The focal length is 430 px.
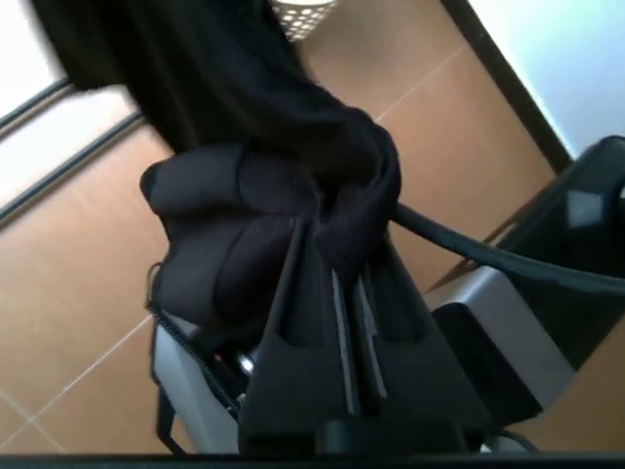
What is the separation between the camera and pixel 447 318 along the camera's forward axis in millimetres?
372

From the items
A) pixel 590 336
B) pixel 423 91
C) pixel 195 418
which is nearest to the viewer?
pixel 590 336

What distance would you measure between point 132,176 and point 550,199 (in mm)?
959

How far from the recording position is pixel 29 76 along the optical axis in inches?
39.43

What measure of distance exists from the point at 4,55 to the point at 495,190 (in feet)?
4.617

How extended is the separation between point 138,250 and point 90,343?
0.829ft

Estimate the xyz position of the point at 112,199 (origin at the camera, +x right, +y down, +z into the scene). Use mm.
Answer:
(-506, -87, 1052)

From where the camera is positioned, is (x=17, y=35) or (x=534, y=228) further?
(x=17, y=35)

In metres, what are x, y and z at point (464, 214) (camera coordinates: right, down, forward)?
(0.469, -0.063, 1.322)

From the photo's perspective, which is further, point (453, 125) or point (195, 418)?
point (453, 125)

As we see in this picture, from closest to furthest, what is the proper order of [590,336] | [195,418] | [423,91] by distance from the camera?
[590,336] → [195,418] → [423,91]

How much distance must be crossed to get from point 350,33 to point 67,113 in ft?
2.648

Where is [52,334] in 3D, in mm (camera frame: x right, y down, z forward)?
(-628, 241, 998)

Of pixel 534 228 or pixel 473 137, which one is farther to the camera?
pixel 473 137

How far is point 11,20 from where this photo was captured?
3.259ft

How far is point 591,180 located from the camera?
0.405 meters

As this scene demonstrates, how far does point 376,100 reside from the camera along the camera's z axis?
125.5 centimetres

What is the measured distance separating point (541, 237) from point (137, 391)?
99.9 cm

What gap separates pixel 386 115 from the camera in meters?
1.259

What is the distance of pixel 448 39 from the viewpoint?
1331 millimetres

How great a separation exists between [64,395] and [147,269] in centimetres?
35.6

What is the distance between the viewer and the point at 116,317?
3.416 feet

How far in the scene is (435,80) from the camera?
1312mm
